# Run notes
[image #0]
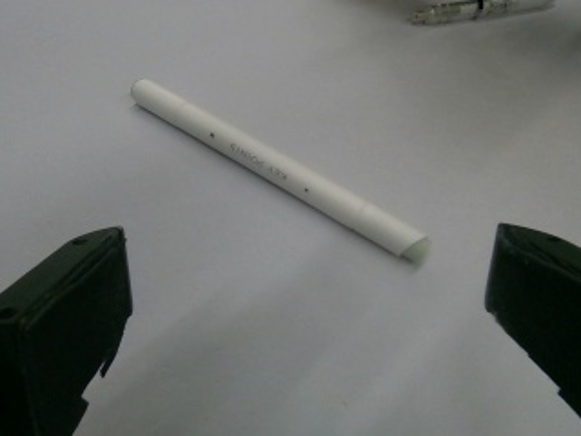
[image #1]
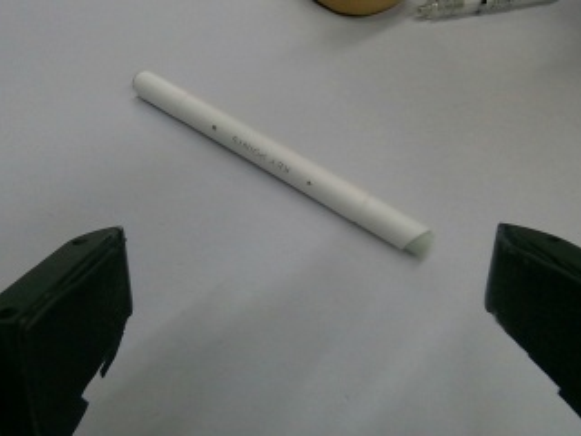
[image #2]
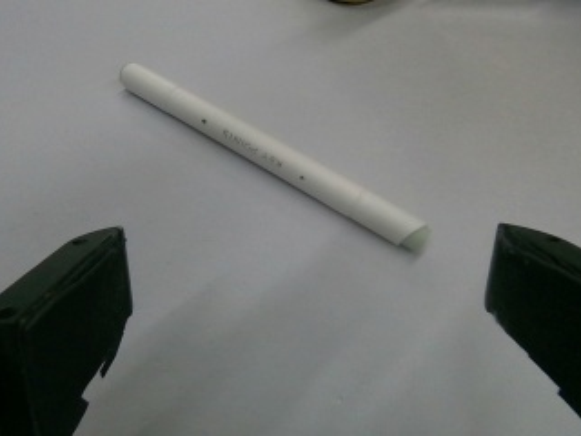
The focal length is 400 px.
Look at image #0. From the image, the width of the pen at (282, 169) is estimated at 0.013 m.
